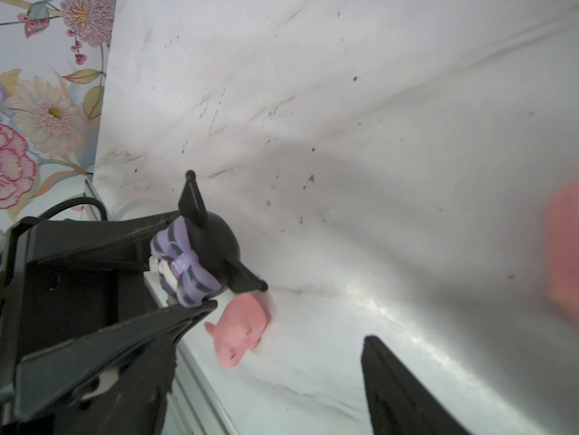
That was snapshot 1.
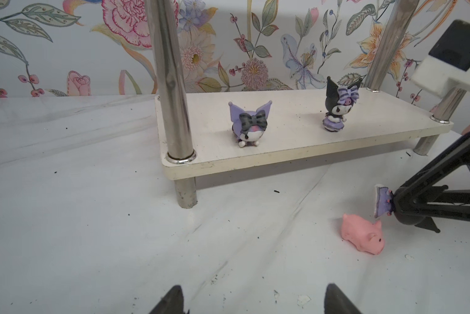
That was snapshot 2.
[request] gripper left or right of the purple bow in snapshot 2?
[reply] Left.
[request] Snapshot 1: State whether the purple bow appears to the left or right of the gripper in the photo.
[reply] Left.
